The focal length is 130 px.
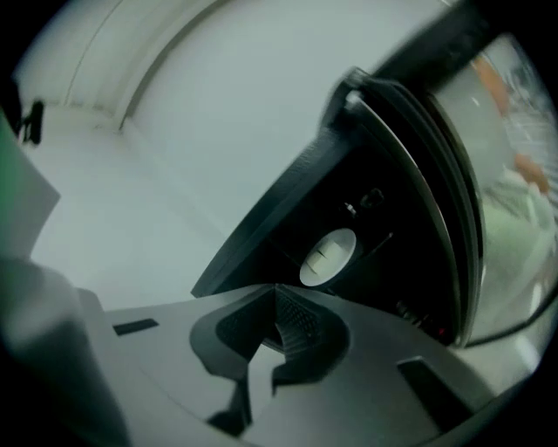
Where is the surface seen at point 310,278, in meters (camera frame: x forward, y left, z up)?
(0.251, -0.065, -0.113)

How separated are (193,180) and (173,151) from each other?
0.912ft

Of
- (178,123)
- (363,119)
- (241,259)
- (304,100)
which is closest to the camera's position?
(363,119)

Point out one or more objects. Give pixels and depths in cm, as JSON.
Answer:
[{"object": "plate", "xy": [328, 256], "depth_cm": 24.5}]

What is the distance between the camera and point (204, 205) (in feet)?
2.21

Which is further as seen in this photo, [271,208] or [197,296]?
[197,296]

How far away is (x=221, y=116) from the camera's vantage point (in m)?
0.55

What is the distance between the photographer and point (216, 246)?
71.4 centimetres

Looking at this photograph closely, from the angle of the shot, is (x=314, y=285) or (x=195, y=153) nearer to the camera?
(x=314, y=285)

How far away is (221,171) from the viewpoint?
61.5 centimetres

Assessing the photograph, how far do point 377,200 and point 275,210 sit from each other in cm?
13.8

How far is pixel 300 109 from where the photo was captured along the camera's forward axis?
1.565ft

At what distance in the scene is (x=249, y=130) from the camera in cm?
54.3

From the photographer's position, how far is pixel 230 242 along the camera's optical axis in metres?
0.16

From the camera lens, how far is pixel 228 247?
0.16m

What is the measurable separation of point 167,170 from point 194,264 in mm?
633

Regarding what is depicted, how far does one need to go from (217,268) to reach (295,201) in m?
0.14

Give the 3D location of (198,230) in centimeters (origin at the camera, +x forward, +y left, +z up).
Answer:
(71.7, 48.2, -5.1)
